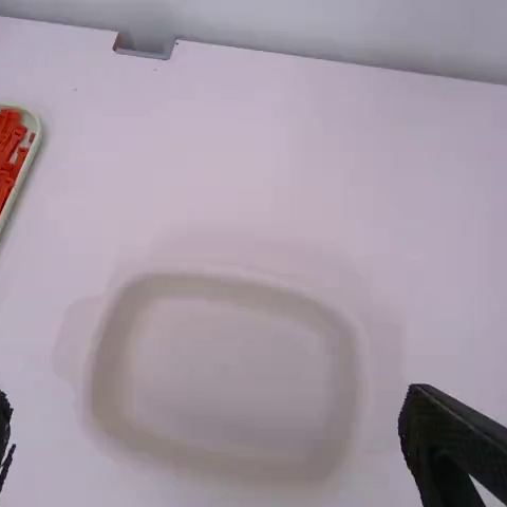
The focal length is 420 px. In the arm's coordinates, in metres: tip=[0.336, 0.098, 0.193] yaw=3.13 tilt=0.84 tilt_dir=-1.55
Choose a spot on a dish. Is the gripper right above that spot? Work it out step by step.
Dish: pixel (225, 370)
Where the gripper would land: (219, 422)
Gap right in the picture ≈ 0.005 m
Gap up in the picture ≈ 0.037 m
Picture right, in the arm's axes = (cos(yaw), sin(yaw)) = (cos(3.13), sin(3.13)) = (-1.000, 0.012)
Picture up, in the arm's axes = (-sin(yaw), cos(yaw)) = (-0.012, -1.000)
Move = gap right · picture right + gap up · picture up = 0.005 · (-1.000, 0.012) + 0.037 · (-0.012, -1.000) = (-0.005, -0.037) m
New position = tip + move = (0.336, 0.098) + (-0.005, -0.037) = (0.331, 0.061) m
Distance to move = √((-0.005)² + (-0.037)²) = 0.037 m
Lined up (within 0.02 m)? 0.037 ≥ 0.02, so no
